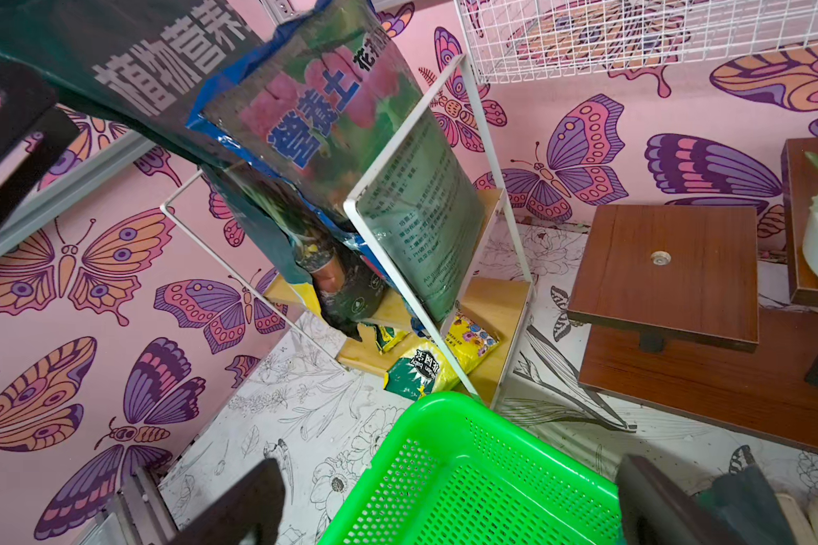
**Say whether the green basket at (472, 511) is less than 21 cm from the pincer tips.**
no

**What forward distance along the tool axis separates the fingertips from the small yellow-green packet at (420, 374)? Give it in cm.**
32.1

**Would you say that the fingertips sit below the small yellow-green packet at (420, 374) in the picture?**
yes

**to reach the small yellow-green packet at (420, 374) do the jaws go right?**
no

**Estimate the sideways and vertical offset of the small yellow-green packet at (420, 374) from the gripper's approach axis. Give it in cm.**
left: 4.7, down: 24.3

